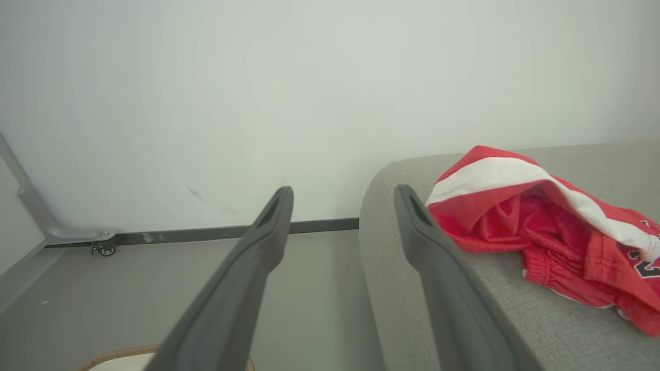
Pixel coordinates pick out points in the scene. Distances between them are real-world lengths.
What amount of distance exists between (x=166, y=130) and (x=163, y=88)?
10.7 centimetres

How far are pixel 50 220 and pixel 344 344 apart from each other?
3.278ft

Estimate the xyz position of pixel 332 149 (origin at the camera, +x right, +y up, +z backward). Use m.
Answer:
(0.000, 0.161, -0.737)

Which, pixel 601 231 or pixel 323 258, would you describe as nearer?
pixel 601 231

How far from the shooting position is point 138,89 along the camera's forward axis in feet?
2.052

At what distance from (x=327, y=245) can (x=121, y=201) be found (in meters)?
0.667

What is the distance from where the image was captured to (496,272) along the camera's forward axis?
0.265m

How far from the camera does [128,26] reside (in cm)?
55.3

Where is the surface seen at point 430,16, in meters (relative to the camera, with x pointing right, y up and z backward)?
(0.216, 0.420, -0.565)

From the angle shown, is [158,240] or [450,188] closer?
[450,188]

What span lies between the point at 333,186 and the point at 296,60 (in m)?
0.359

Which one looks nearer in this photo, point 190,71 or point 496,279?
point 496,279

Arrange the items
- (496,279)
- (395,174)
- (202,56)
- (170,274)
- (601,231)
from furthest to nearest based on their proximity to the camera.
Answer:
1. (170,274)
2. (202,56)
3. (395,174)
4. (496,279)
5. (601,231)

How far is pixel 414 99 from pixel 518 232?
519 millimetres

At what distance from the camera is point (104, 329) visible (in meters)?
0.617

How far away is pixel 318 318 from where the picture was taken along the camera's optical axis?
0.640m

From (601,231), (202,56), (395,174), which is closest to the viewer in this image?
(601,231)

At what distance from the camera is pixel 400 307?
33.1 centimetres

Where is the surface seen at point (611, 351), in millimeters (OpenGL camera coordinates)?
(219, -116, -191)

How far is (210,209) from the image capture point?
0.831 meters

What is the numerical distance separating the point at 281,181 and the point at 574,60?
821 millimetres

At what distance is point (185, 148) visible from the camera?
714 mm

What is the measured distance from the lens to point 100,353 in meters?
0.564
